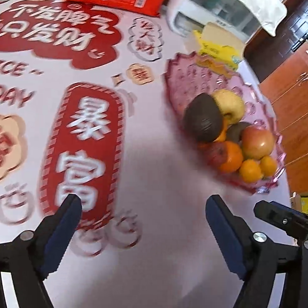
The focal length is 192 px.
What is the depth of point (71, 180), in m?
0.21
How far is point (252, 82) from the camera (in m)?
0.54
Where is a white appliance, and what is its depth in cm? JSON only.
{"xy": [221, 4], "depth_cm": 37.8}
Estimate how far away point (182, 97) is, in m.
0.31
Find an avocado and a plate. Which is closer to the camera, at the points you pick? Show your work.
Avocado: pixel (201, 121), depth ≈ 22.9 cm
Plate: pixel (180, 76), depth ≈ 30.4 cm
Depths: 22.9 < 30.4
Closer to the camera: avocado
